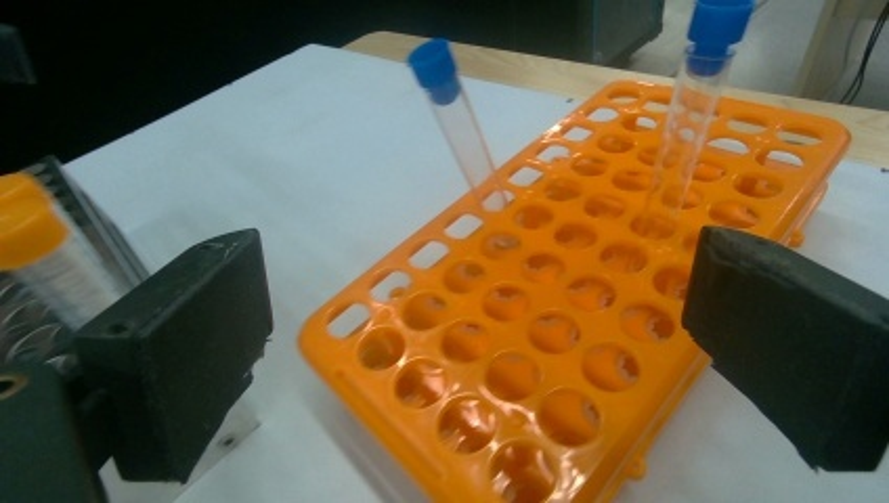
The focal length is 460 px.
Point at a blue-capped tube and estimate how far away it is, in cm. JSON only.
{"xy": [430, 59], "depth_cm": 16.0}
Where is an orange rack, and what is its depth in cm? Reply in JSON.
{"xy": [502, 348], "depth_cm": 16.0}
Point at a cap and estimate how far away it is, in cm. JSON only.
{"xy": [32, 225], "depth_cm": 13.0}
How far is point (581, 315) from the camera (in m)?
0.164
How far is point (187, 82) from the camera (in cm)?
71.8
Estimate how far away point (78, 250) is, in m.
0.144
